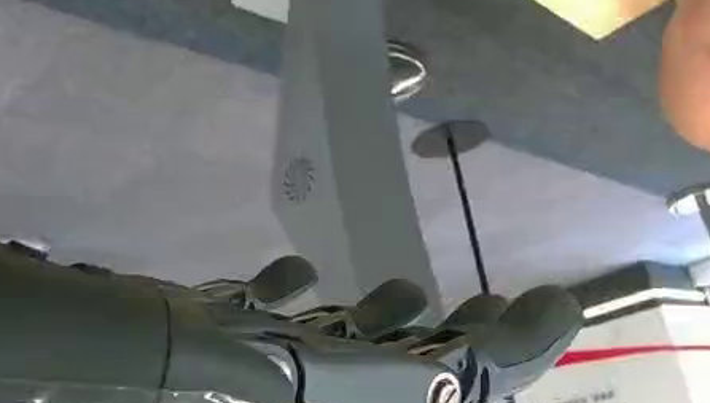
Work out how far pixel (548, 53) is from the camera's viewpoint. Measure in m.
Somewhere near 2.074 m.
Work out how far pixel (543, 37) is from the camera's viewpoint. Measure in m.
Somewhere near 1.975 m.
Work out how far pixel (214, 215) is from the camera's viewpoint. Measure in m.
Somewhere near 2.814 m.
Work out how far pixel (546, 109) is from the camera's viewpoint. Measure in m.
Somewhere near 2.447 m.
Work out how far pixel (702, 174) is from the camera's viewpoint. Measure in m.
Somewhere near 3.489 m.
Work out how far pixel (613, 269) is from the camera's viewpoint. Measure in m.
Somewhere near 5.194 m.
